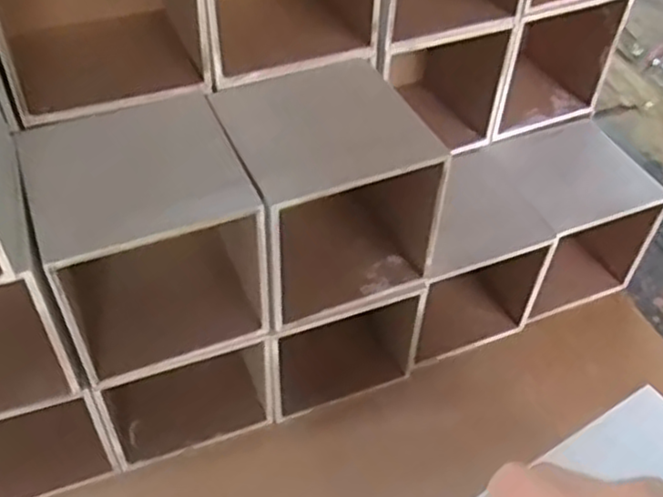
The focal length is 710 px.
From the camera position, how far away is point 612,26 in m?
0.576

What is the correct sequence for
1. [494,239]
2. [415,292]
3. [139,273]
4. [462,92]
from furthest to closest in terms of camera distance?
[462,92] > [494,239] > [415,292] > [139,273]

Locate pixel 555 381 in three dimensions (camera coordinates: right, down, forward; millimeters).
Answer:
(177, 105, 557)

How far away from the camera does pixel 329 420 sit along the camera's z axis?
52.0cm

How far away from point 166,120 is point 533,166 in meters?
0.299

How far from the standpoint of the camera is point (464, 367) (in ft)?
1.830

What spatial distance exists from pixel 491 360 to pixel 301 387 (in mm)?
160

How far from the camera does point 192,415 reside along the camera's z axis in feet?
1.708

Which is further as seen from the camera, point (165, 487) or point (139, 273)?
point (165, 487)

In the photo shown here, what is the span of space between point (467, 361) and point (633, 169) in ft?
0.686

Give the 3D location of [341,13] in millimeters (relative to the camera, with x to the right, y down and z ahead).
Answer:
(7, -168, 502)

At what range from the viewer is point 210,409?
0.523 meters

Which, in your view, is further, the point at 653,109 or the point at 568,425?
the point at 653,109

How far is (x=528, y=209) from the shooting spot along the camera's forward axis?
54.1 cm

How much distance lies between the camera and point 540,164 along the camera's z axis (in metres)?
0.571

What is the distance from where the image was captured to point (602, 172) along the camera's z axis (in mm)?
570

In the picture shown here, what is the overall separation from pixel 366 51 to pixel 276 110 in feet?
0.302

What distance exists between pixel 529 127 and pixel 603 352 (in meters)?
0.195

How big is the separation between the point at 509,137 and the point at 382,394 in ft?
0.768

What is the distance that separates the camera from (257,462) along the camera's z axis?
0.502 metres

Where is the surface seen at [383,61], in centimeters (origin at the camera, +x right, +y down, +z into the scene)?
(3.5, -12.5, 47.1)

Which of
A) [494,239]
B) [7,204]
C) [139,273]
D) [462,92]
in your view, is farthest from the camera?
[462,92]

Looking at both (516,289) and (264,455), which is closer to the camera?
(264,455)
